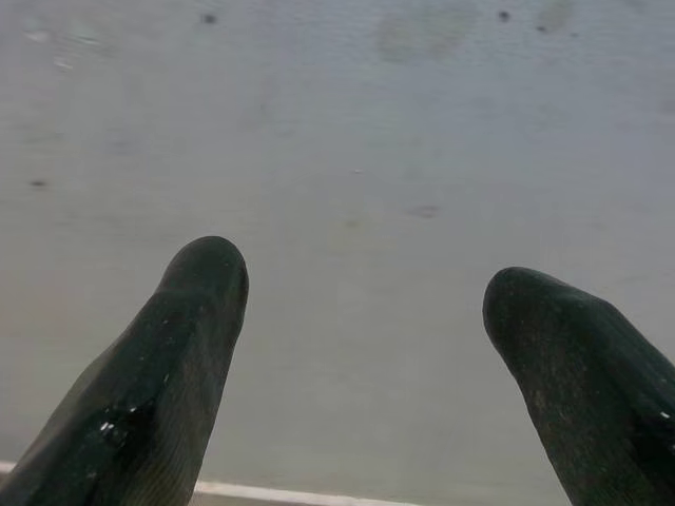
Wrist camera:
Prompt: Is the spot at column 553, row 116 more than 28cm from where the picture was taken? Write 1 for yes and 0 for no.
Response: 1

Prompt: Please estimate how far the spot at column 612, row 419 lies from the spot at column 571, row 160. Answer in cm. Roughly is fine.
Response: The distance of the spot at column 612, row 419 from the spot at column 571, row 160 is about 40cm.

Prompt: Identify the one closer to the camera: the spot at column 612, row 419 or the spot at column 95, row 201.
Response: From the camera's viewpoint, the closer of the spot at column 612, row 419 and the spot at column 95, row 201 is the spot at column 612, row 419.

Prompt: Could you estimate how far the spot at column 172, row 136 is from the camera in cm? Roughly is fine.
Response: The distance from the camera to the spot at column 172, row 136 is 39cm.

